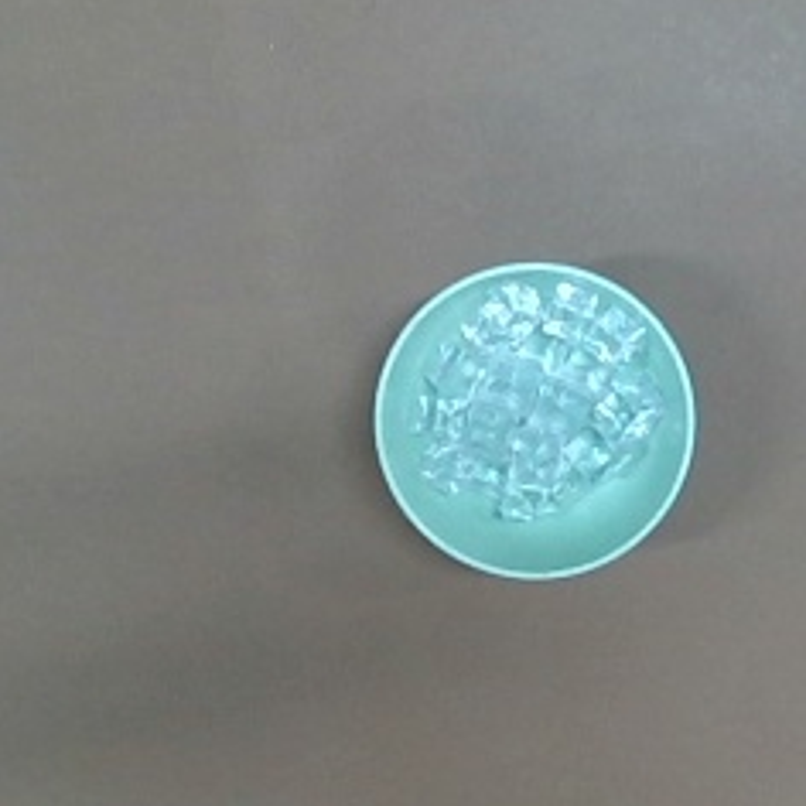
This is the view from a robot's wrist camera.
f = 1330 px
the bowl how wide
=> 0.135 m.
